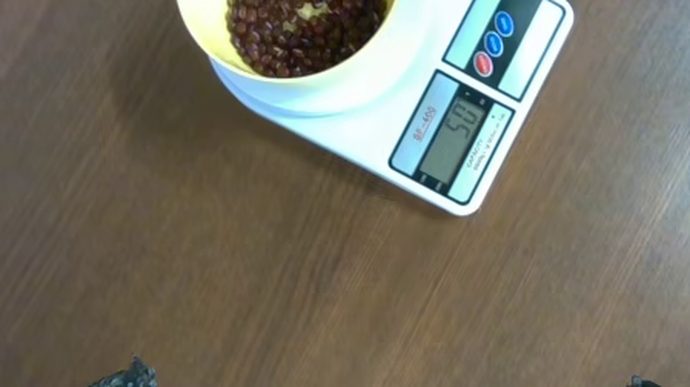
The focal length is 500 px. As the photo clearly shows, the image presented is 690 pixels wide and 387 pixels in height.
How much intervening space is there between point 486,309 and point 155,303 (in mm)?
216

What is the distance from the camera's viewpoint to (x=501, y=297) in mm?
302

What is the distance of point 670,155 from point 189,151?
0.315 metres

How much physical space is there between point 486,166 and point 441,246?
2.26 inches

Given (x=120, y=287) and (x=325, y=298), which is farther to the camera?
(x=120, y=287)

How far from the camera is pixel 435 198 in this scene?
302 millimetres

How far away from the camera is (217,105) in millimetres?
354

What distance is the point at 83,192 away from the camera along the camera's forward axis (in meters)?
0.360

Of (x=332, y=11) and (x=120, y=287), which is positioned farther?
(x=120, y=287)

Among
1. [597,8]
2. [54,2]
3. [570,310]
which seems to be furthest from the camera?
[54,2]

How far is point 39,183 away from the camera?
367 millimetres

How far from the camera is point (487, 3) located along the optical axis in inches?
12.24

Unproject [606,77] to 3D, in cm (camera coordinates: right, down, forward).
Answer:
(16.9, -7.5, 31.2)

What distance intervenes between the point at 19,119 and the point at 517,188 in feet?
1.141

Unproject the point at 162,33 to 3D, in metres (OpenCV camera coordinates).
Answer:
(-0.126, -0.111, 0.369)

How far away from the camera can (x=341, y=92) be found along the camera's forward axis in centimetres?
30.0

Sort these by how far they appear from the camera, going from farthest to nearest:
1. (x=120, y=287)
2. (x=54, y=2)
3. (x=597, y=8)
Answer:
(x=54, y=2)
(x=120, y=287)
(x=597, y=8)

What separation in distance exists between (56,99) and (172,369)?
207 mm

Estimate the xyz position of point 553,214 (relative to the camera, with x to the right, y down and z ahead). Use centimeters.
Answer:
(13.3, 1.3, 30.5)

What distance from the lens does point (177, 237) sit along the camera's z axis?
0.344 m

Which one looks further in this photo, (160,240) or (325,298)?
(160,240)

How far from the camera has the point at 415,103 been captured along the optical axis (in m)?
0.307

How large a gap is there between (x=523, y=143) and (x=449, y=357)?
14.4 cm
